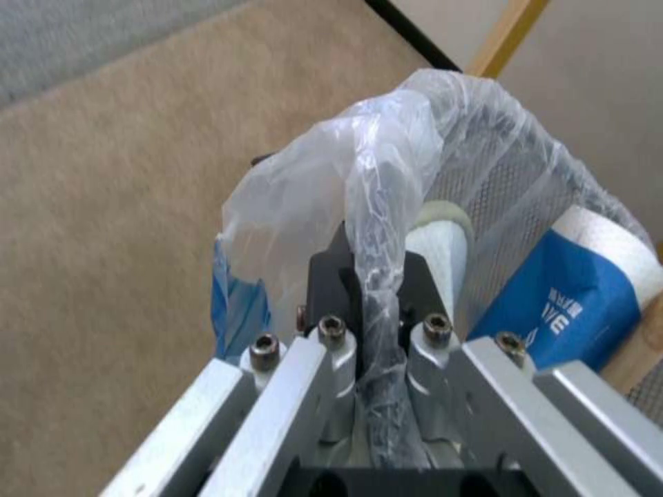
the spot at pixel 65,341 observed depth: 38.2 cm
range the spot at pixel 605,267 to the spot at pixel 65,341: 49.4 cm
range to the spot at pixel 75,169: 47.9 cm
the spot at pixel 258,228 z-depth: 16.2 cm
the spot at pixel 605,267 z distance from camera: 16.0 cm
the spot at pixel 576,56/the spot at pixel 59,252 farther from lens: the spot at pixel 576,56
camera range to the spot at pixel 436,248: 17.6 cm
